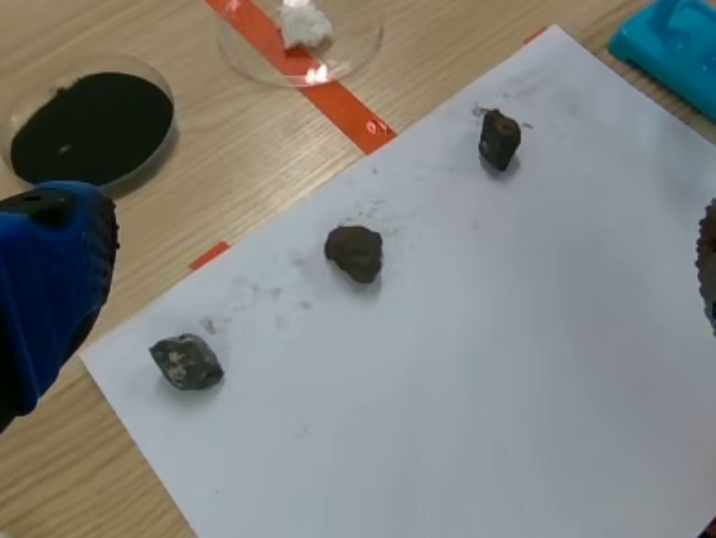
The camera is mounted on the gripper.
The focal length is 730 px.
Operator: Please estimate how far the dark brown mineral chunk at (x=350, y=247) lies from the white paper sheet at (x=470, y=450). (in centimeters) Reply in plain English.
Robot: The distance of the dark brown mineral chunk at (x=350, y=247) from the white paper sheet at (x=470, y=450) is about 10cm.
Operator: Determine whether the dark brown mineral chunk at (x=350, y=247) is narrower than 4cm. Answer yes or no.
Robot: Yes
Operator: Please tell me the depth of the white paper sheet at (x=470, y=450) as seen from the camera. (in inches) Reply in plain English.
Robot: The white paper sheet at (x=470, y=450) has a depth from the camera of 11in.
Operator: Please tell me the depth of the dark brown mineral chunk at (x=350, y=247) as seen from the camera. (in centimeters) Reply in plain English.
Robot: Seen from the camera, the dark brown mineral chunk at (x=350, y=247) lies at a depth of 31cm.
